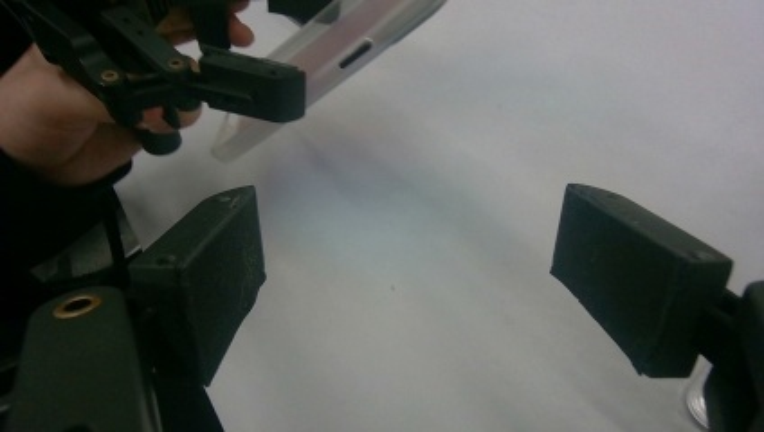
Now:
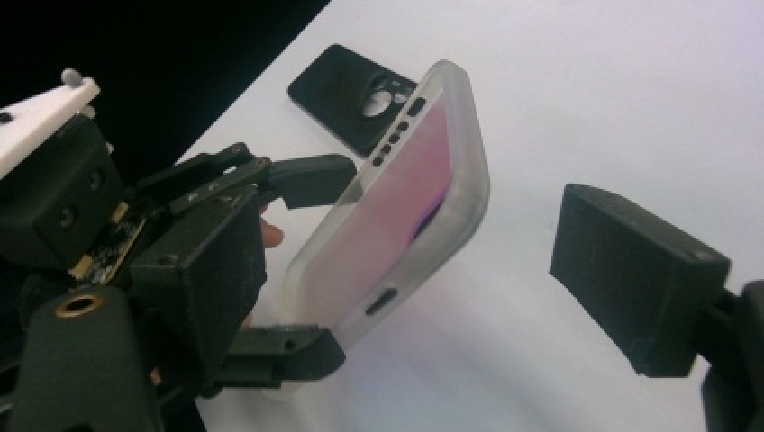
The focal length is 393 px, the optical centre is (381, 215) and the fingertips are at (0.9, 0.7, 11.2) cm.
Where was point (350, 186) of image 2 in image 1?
[329, 6]
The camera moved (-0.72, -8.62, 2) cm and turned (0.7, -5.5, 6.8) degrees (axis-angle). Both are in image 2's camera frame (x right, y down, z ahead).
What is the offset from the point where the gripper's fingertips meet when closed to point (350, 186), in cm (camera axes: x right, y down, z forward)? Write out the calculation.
Same point in image 1: (329, 6)
Lens distortion: small
Without the rotation = (329, 6) rotated by (-0.7, 5.5, -6.8) degrees = (344, 20)
Disparity in y = 20 - 186 = -166 px
Pixels from centre = 20 - 215 = -195 px
Depth = (focal length * move down - pixels from centre * move ahead) / disparity = (393 * (-8.62) - (-195) * 2) / (-166) = (-3387.66 - (-390)) / (-166) = -2997.66 / (-166) = 18.1 cm
Right of the camera = (x - centre x) * depth / focal length = (350 - 381) * 18.1 / 393 = -1.4 cm
Down from the camera = (y - centre y) * depth / focal length = (186 - 215) * 18.1 / 393 = -1.3 cm
From the fingertips = (right, down, depth) - fingertips = (-1.4, -1.3, 18.1) - (0.9, 0.7, 11.2) = (-2.3, -2.0, 6.9) cm
Would the fingertips close on that exact spot? no
